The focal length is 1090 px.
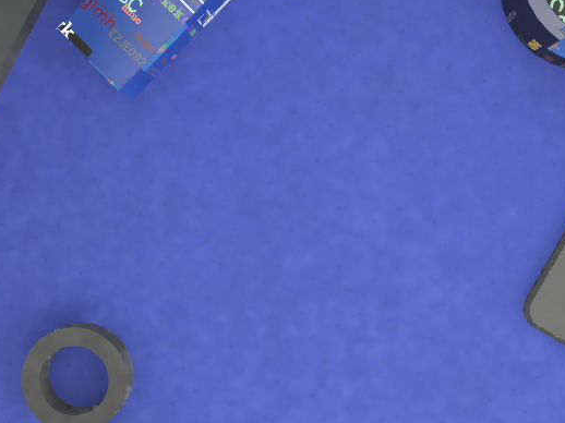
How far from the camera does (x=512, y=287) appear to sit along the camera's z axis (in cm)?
51.1

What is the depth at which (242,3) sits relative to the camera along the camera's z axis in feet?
1.680

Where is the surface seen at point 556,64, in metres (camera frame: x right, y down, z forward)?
(0.126, -0.067, 0.502)

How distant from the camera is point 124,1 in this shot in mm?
470

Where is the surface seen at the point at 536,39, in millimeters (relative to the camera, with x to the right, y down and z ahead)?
(111, -75, 480)

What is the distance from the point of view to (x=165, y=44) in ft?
1.550

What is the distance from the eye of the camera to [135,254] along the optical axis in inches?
20.28

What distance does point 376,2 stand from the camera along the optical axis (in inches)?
20.10

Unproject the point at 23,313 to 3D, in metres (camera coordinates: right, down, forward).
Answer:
(-0.123, 0.048, 0.517)

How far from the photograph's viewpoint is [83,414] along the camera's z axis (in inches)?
19.60

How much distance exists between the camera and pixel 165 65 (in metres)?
0.511

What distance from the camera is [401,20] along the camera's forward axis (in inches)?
20.10
